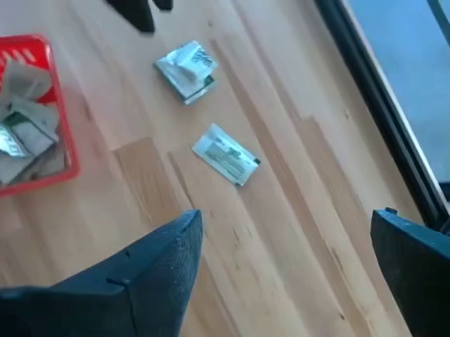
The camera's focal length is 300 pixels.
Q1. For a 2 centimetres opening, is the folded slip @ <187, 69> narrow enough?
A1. no

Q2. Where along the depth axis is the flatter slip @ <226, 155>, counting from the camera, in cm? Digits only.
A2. 30.7

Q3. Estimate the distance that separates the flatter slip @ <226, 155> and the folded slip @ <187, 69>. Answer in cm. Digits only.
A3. 9.5

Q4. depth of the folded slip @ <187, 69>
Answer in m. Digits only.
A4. 0.303

